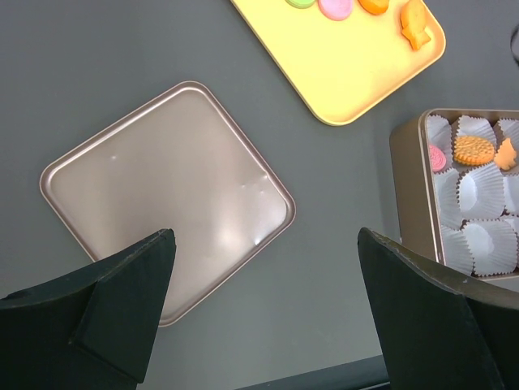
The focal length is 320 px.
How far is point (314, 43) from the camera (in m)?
0.375
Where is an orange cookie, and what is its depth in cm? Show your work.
Location: (473, 150)
Edge pixels: (454, 150), (494, 150)
Size in the image = 494 − 454 = 40 px
Real size ≈ 4.7 cm
Distance = focal length × real size ÷ size in the image = 320 × 4.7 ÷ 40 = 37.6 cm
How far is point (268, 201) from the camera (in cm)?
33.8
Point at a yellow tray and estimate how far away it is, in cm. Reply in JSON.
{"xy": [343, 65], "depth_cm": 38.0}
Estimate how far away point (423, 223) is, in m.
0.330
